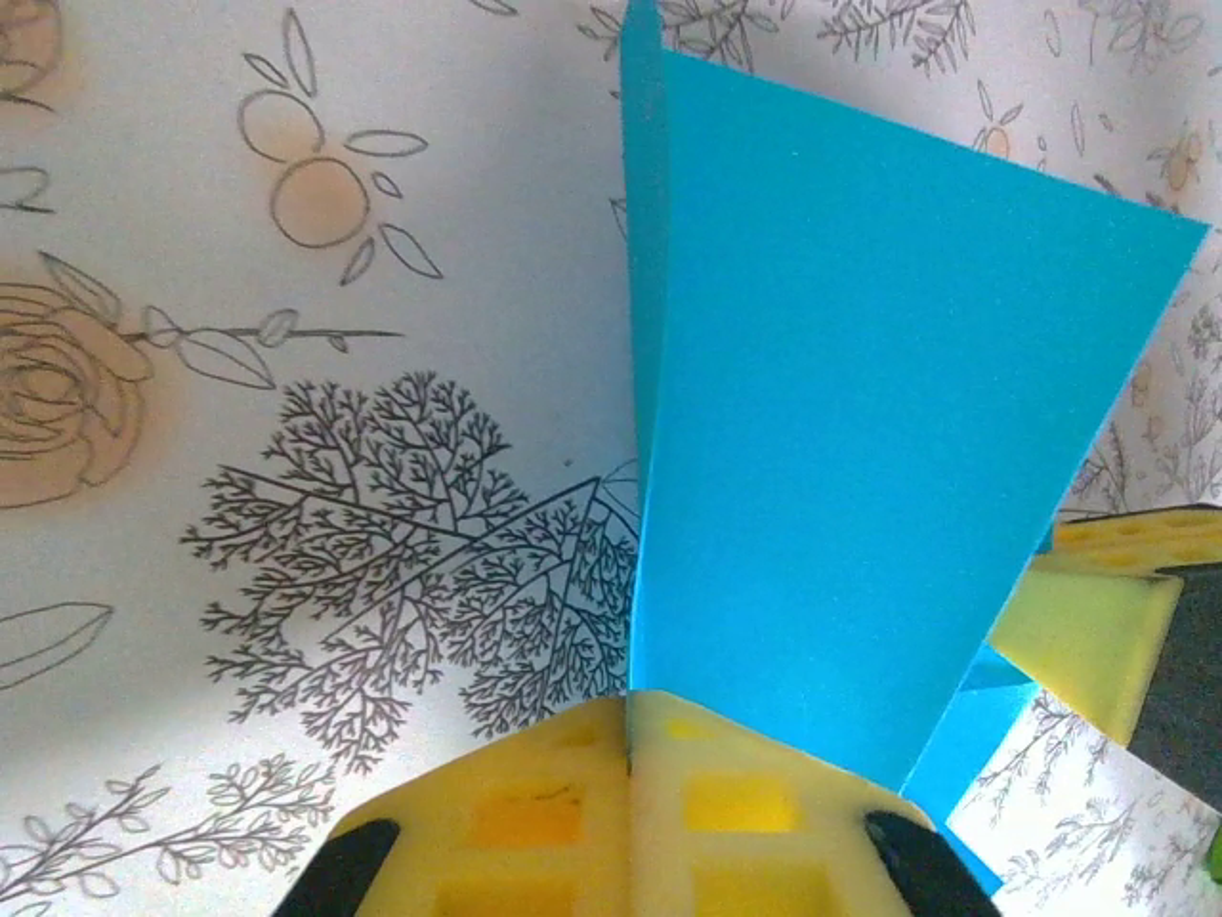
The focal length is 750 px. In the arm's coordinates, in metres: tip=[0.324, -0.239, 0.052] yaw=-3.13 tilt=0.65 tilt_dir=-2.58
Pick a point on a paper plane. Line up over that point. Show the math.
Paper plane: at (860, 440)
Where the gripper would land: (512, 645)
Gap right in the picture ≈ 0.052 m
Gap up in the picture ≈ 0.032 m
Picture right, in the arm's axes = (cos(yaw), sin(yaw)) = (cos(-3.13), sin(-3.13)) = (-1.000, -0.012)
Picture up, in the arm's axes = (-sin(yaw), cos(yaw)) = (0.012, -1.000)
Move = gap right * picture right + gap up * picture up = 0.052 * (-1.000, -0.012) + 0.032 * (0.012, -1.000) = (-0.052, -0.033) m
New position = tip + move = (0.324, -0.239) + (-0.052, -0.033) = (0.272, -0.272) m
Distance to move = sqrt((-0.052)^2 + (-0.033)^2) = 0.062 m
Lined up before moving (within 0.02 m)? 0.062 >= 0.02, so no
